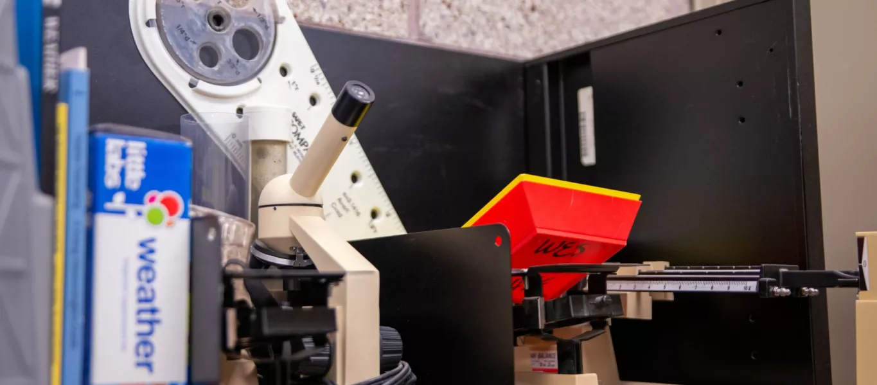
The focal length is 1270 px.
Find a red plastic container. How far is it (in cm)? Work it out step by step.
Position in the image: (559, 226)
Endpoints: (463, 226), (631, 223)
Size in pixels = √((631 - 463)² + (226 - 223)²) = 168 px
True size ≈ 14.0 cm
Depth = focal length · true size / size in pixels = 1270 · 14.0 / 168 = 105.8 cm
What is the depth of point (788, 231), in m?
1.138
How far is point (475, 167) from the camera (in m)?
1.366
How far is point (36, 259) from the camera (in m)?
0.771
